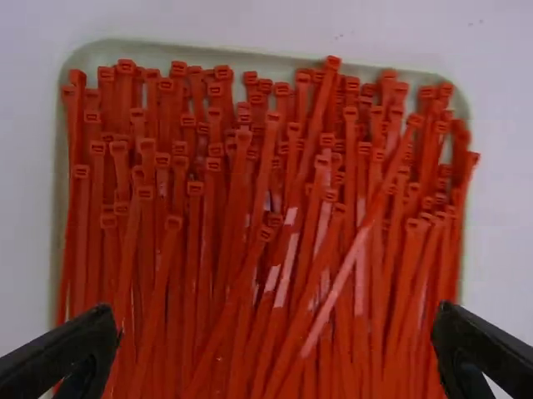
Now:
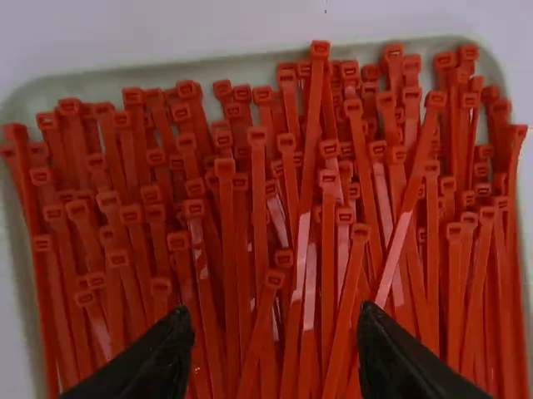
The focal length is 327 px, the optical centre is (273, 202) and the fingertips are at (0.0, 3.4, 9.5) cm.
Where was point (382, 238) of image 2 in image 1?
[355, 218]
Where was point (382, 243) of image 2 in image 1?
[355, 223]
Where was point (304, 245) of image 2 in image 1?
[293, 211]
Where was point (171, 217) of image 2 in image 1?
[192, 169]
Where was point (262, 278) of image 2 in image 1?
[255, 231]
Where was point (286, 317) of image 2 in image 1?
[269, 267]
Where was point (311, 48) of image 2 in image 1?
[326, 61]
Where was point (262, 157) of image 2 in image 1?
[274, 136]
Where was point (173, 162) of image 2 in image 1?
[200, 127]
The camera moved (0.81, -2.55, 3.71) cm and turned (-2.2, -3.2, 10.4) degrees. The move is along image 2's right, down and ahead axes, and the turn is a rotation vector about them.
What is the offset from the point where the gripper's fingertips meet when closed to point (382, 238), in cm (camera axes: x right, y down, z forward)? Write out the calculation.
Match in image 1: (355, 218)
Lens distortion: small
Corrected for the turn = (355, 218) rotated by (2.2, 3.2, -10.4) degrees = (375, 189)
Shift in y = 189 - 238 = -49 px
Pixels from centre = 189 - 202 = -13 px
Depth = (focal length · move down - pixels from centre · move ahead) / shift = (327 · (-2.55) - (-13) · 3.71) / (-49) = (-833.85 - (-48.23)) / (-49) = -785.62 / (-49) = 16.0 cm
Right of the camera = (x - centre x) · depth / focal length = (382 - 273) · 16.0 / 327 = 5.3 cm
Down from the camera = (y - centre y) · depth / focal length = (238 - 202) · 16.0 / 327 = 1.8 cm
From the fingertips = (right, down, depth) - fingertips = (5.3, 1.8, 16.0) - (0.0, 3.4, 9.5) = (5.3, -1.6, 6.5) cm
Between the fingers? no
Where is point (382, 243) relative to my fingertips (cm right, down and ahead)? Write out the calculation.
Match in image 1: (355, 223)
Lens distortion: small
Corrected for the turn = (355, 223) rotated by (2.2, 3.2, -10.4) degrees = (376, 194)
Shift in y = 194 - 243 = -49 px
Pixels from centre = 194 - 202 = -8 px
Depth = (focal length · move down - pixels from centre · move ahead) / shift = (327 · (-2.55) - (-8) · 3.71) / (-49) = (-833.85 - (-29.68)) / (-49) = -804.17 / (-49) = 16.4 cm
Right of the camera = (x - centre x) · depth / focal length = (382 - 273) · 16.4 / 327 = 5.5 cm
Down from the camera = (y - centre y) · depth / focal length = (243 - 202) · 16.4 / 327 = 2.1 cm
From the fingertips = (right, down, depth) - fingertips = (5.5, 2.1, 16.4) - (0.0, 3.4, 9.5) = (5.5, -1.3, 6.9) cm
Between the fingers? no
